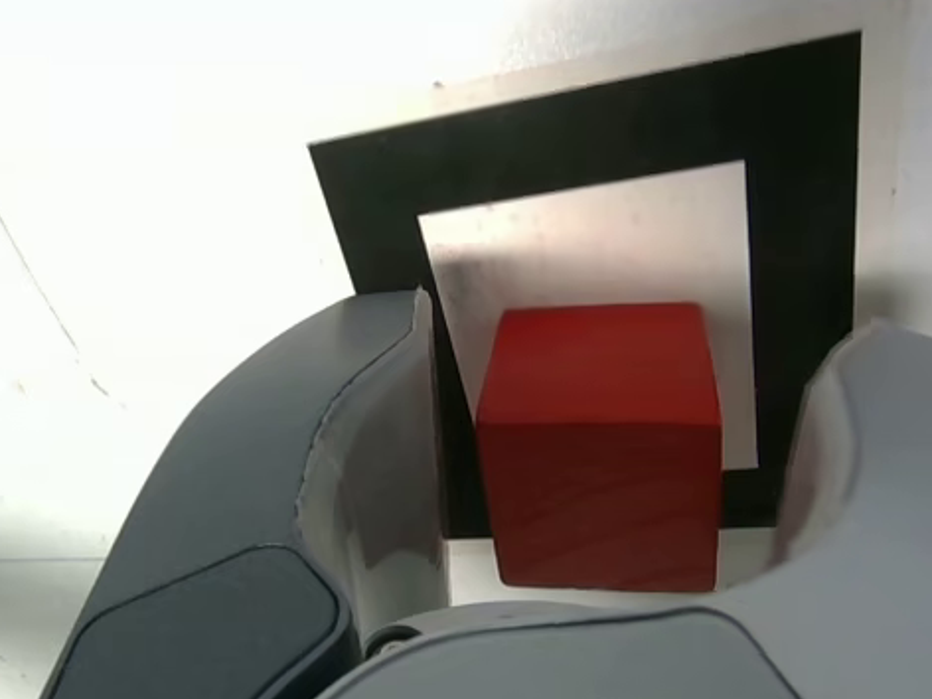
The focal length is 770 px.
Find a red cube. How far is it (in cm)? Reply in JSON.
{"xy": [597, 413], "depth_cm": 12.3}
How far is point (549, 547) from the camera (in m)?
0.14
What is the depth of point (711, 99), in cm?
13.1
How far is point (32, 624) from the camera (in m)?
0.27
